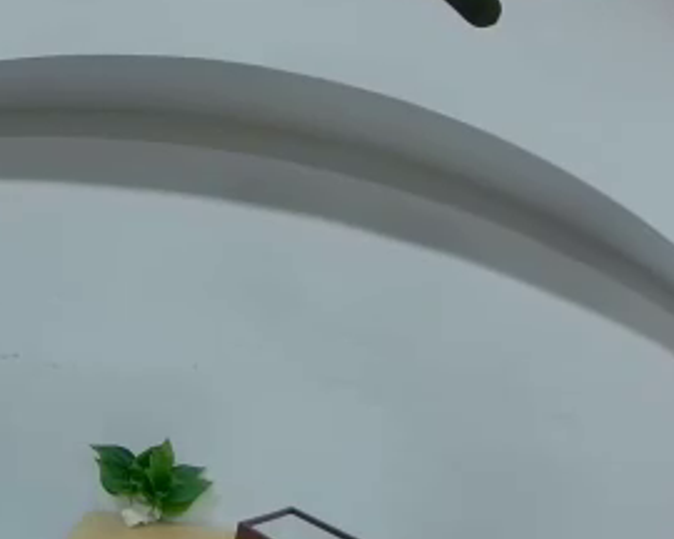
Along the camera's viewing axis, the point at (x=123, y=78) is 58.3 cm out.
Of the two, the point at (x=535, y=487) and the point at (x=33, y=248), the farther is the point at (x=535, y=487).
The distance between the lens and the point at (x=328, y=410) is 64.9 cm.
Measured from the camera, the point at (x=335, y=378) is 66.5 cm away.
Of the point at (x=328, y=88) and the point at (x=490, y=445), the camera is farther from the point at (x=490, y=445).
